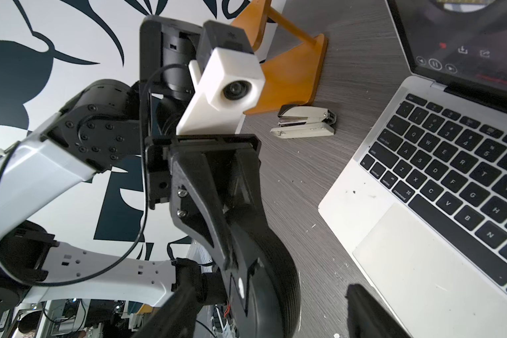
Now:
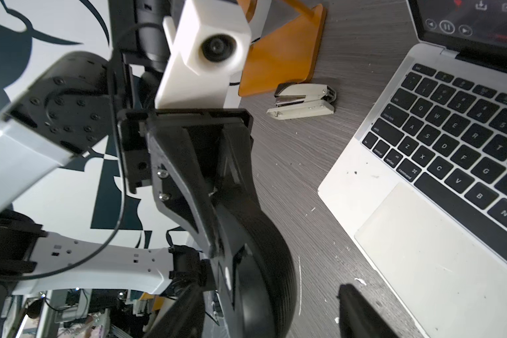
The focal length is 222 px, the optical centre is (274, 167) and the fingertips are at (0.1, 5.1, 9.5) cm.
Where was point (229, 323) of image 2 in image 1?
[239, 329]
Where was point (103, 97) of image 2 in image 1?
[128, 122]
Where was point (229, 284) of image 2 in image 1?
[242, 293]
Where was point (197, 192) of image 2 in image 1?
[214, 210]
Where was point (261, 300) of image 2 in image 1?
[272, 308]
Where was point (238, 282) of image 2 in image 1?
[252, 291]
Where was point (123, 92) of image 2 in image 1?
[145, 117]
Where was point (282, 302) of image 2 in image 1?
[290, 310]
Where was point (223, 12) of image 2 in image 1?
[243, 62]
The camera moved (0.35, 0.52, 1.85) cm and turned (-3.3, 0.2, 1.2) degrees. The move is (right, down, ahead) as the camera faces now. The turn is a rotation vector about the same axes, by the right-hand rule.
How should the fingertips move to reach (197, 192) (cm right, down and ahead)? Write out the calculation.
Match in image 1: (214, 210)
Lens distortion: small, but non-square pixels can throw off triangulation
Estimated depth ≈ 13.0 cm
Right of the camera = (x - centre x) × depth / focal length = (197 - 274) × 13.0 / 222 = -4.5 cm
Down from the camera = (y - centre y) × depth / focal length = (192 - 167) × 13.0 / 222 = 1.5 cm
From the fingertips = (right, down, depth) - fingertips = (-4.5, 1.5, 13.0) - (0.1, 5.1, 9.5) = (-4.6, -3.6, 3.5) cm
Would the fingertips close on that exact spot? no
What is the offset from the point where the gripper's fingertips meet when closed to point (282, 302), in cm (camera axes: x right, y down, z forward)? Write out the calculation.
Match in image 1: (290, 310)
Lens distortion: small, but non-square pixels can throw off triangulation
Estimated depth ≈ 9.2 cm
Right of the camera ≈ 0.3 cm
Down from the camera ≈ 5.2 cm
From the fingertips = (right, down, depth) - fingertips = (0.3, 5.2, 9.2) - (0.1, 5.1, 9.5) = (0.2, 0.1, -0.3) cm
Would the fingertips close on that exact spot? yes
